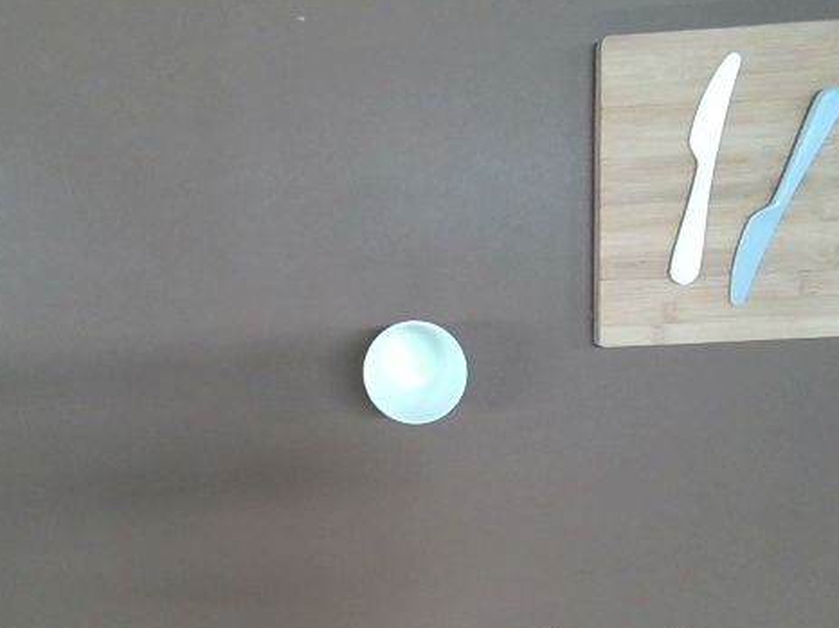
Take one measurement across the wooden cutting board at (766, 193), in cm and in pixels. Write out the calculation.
True size ≈ 24.0 cm
Edge pixels: (763, 26), (770, 337)
Apparent size = √((770 − 763)² + (337 − 26)²) = 311 px
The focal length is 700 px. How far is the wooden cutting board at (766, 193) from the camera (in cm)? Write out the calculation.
Distance from the camera = focal length × true size ÷ apparent size = 700 × 24.0 ÷ 311 = 54.0 cm
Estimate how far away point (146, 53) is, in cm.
55.4
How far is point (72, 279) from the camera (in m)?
0.59
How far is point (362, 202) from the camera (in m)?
0.57
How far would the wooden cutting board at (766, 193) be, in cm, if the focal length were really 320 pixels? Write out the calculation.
Distance from the camera = focal length × true size ÷ apparent size = 320 × 24.0 ÷ 311 = 24.7 cm
